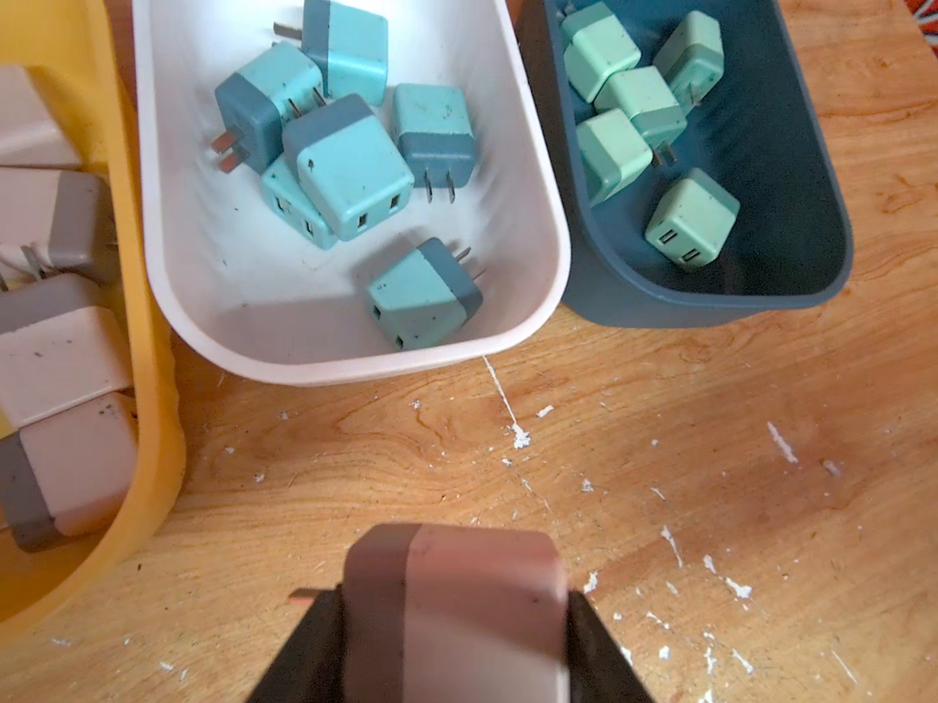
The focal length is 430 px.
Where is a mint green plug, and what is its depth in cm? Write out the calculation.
Location: (691, 224)
Edges: (663, 195), (722, 245)
Apparent span = sqrt((722 - 663)**2 + (245 - 195)**2) = 77 px
Actual span ~ 4.5 cm
Depth = focal length * actual span / apparent span = 430 * 4.5 / 77 = 25.1 cm
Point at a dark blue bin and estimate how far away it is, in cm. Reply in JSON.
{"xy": [751, 139], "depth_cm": 27.6}
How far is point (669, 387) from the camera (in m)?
0.256
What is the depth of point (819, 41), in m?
0.382
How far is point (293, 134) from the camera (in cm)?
17.8
